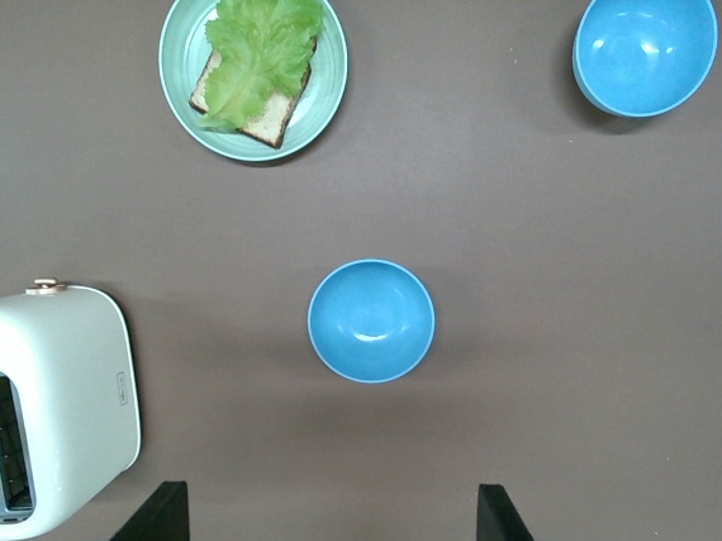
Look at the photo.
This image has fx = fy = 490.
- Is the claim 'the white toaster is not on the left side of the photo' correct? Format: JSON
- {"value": "no"}
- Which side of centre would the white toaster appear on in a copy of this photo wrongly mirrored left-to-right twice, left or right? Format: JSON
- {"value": "left"}
